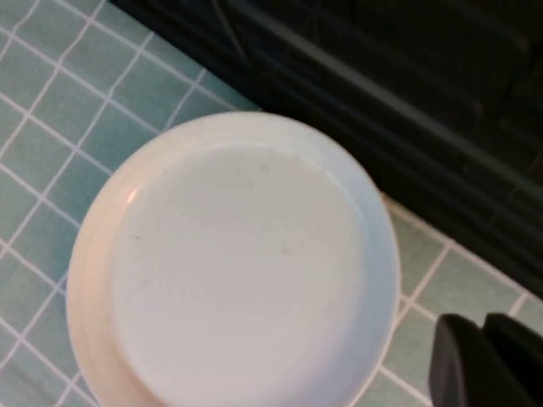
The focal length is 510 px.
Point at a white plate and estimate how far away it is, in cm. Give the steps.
Pixel: (234, 280)
Edges: (71, 259), (398, 259)
Size in the image = 398 − 71 = 327 px
True size ≈ 20.7 cm
Distance from the camera = focal length × true size / size in the image = 510 × 20.7 / 327 = 32.3 cm
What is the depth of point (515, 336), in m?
0.100
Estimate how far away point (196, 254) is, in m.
0.340
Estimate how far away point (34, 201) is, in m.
0.387
